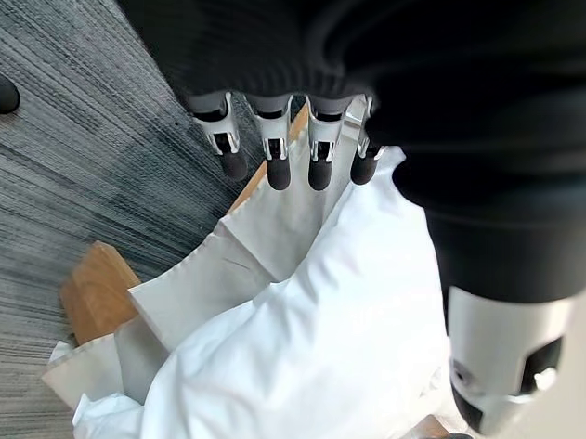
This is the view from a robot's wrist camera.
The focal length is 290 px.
Q: Estimate how far the spot at pixel (x=241, y=74) lies from the spot at pixel (x=208, y=72) in the physical scene.
A: ~0.3 in
Q: Taking depth into account, what's the distance between the spot at pixel (x=285, y=265) and the spot at pixel (x=87, y=238)?
A: 19.3 in or so.
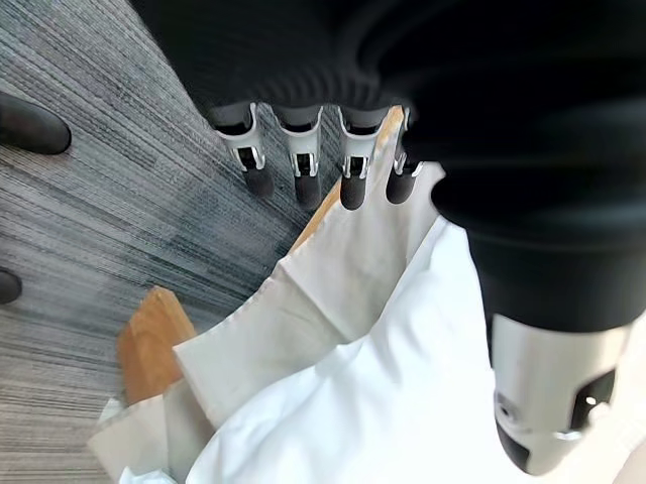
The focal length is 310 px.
Q: Estimate how far the spot at pixel (x=41, y=357) lies from the spot at pixel (x=575, y=303) in the physical scene.
A: ~31.1 in
Q: Taking depth into account, what's the distance between the spot at pixel (x=73, y=138) and the spot at pixel (x=134, y=316)?
A: 13.4 in or so.
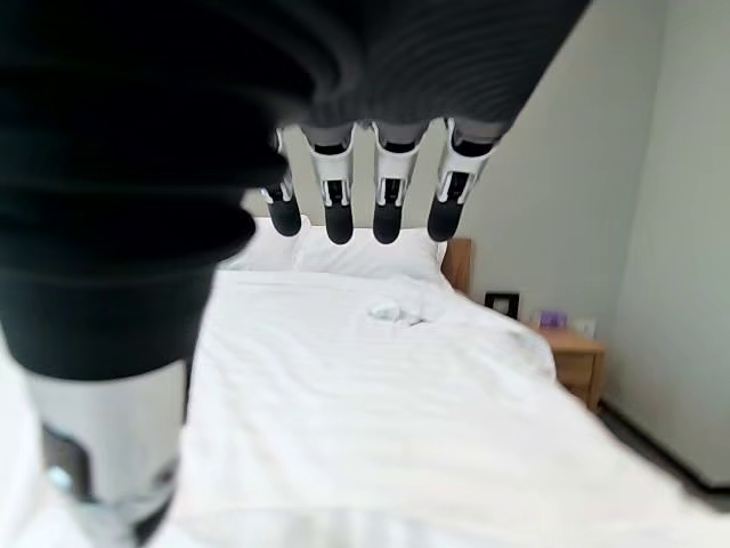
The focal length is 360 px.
Q: Estimate how far the spot at pixel (x=252, y=369) lies from the spot at pixel (x=212, y=512) in the physical scene.
A: ~8.5 in
Q: Taking depth into account, what's the distance between the spot at pixel (x=390, y=387) and the spot at pixel (x=548, y=498)?
A: 7.2 in or so.
